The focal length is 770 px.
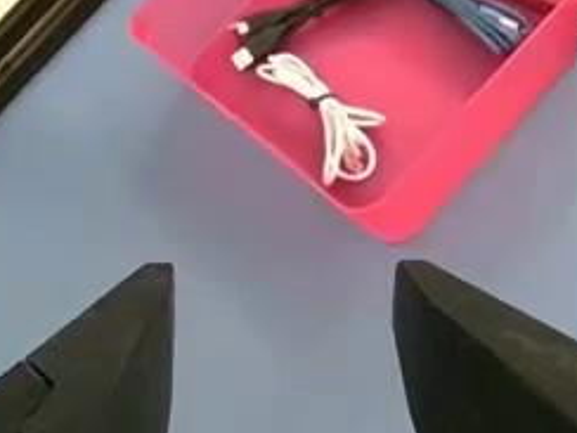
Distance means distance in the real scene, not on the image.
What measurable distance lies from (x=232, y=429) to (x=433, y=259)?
0.495 feet

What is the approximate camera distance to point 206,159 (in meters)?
0.55

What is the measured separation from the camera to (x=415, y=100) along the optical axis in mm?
486

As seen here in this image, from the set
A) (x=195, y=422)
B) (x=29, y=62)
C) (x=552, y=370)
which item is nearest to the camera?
(x=552, y=370)

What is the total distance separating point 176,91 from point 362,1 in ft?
0.52

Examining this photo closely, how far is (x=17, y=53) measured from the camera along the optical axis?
2.208ft

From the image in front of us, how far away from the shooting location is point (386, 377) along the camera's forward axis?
42.5cm

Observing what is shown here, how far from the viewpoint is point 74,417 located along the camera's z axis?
0.207 ft

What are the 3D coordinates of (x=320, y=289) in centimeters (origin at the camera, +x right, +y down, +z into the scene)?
(1.8, 4.3, 46.4)

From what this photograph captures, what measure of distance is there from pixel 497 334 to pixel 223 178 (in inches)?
17.98

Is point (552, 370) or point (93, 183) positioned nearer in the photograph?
point (552, 370)

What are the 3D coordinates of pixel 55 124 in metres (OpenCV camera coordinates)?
(-0.198, -0.078, 0.635)

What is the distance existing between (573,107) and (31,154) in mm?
420

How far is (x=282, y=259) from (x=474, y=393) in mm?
401

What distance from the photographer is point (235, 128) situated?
1.794ft

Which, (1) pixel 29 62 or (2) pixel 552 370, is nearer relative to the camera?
(2) pixel 552 370

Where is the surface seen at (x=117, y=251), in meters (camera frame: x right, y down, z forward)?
(-0.124, 0.025, 0.544)

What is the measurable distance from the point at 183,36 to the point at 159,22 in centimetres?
2.3

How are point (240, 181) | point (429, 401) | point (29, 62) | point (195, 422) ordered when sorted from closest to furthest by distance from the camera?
point (429, 401), point (195, 422), point (240, 181), point (29, 62)

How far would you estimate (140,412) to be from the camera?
0.260 feet

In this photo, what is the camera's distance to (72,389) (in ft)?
0.22

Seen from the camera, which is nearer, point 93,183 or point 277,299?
point 277,299

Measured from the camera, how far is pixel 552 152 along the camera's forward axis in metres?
0.44
